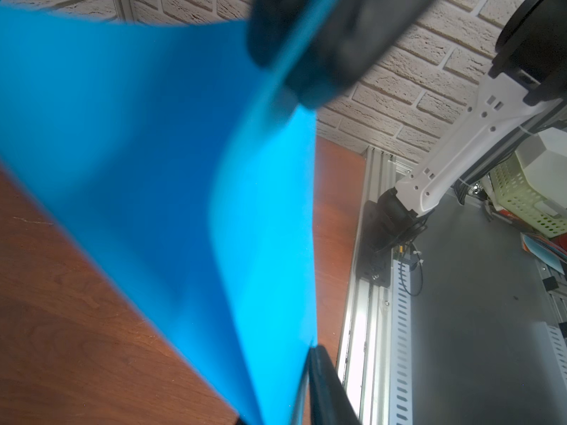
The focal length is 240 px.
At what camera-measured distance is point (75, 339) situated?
0.32 meters

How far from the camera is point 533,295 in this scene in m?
0.54

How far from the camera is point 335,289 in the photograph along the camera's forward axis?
43.9 centimetres

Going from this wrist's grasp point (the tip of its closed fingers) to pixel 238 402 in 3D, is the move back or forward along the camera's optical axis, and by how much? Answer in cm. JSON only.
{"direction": "back", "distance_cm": 4.2}

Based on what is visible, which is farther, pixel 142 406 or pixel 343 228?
pixel 343 228

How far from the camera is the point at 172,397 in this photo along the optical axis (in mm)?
306

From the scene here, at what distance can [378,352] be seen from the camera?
395 mm

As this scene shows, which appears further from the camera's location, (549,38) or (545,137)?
(545,137)

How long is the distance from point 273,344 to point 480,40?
2.169 feet

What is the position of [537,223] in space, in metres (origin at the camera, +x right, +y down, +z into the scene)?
(0.709, 0.029, 0.620)

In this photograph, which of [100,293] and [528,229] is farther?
[528,229]

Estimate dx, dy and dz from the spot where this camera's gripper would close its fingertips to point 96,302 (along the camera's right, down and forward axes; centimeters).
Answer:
(-26.4, 6.5, 25.1)

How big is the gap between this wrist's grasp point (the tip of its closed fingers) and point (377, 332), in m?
0.39

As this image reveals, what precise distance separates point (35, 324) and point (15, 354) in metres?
0.03

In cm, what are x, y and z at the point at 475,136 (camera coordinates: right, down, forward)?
(25.3, -9.3, 30.1)

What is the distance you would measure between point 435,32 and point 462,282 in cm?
50.4

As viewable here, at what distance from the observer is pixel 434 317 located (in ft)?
1.49

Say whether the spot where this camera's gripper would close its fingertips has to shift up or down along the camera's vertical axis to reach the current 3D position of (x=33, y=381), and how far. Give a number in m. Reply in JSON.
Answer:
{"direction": "down", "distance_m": 0.131}

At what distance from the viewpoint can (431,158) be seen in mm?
359

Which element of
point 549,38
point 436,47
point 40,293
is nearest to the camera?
point 549,38

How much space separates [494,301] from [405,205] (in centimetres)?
34.7

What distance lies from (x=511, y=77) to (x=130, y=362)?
564mm

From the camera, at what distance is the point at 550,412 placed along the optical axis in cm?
40.4

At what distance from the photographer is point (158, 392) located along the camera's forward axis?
0.31 m

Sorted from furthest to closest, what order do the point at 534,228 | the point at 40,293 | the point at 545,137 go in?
1. the point at 534,228
2. the point at 545,137
3. the point at 40,293

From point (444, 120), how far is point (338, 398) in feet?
2.30

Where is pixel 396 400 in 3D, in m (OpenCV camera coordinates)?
(0.181, 0.281, 0.361)
